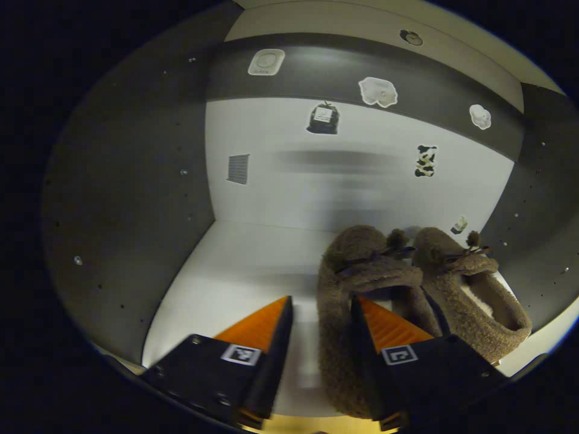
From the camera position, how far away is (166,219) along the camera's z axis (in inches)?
6.76

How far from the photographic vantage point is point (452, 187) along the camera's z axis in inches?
7.86

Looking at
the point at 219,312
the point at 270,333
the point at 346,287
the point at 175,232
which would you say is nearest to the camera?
the point at 270,333

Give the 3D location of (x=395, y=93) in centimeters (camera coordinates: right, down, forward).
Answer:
(10.7, -15.6, 14.6)

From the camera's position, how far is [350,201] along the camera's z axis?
242 mm

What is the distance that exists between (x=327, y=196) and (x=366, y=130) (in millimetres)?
106

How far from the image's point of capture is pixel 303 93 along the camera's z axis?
0.166 metres

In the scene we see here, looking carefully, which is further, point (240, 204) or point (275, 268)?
point (240, 204)

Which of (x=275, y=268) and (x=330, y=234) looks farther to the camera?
(x=330, y=234)

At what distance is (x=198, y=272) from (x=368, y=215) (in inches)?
9.20

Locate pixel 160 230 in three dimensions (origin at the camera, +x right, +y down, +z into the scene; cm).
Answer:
(-13.1, 1.4, 16.3)

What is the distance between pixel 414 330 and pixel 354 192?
194 millimetres

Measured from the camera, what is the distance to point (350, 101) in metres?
0.164

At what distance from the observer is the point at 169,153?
0.519 feet

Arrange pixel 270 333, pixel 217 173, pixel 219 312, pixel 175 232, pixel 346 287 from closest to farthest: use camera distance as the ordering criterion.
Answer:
pixel 270 333, pixel 346 287, pixel 219 312, pixel 175 232, pixel 217 173

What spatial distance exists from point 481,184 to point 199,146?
16.10 inches

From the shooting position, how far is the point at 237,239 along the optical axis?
25.4 centimetres

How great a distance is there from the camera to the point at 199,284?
0.183 meters

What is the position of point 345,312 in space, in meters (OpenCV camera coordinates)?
(0.035, 0.074, 0.111)

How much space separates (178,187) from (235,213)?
107mm

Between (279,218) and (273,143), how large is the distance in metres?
0.118

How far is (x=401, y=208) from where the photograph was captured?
0.236 meters

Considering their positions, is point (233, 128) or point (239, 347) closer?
point (239, 347)
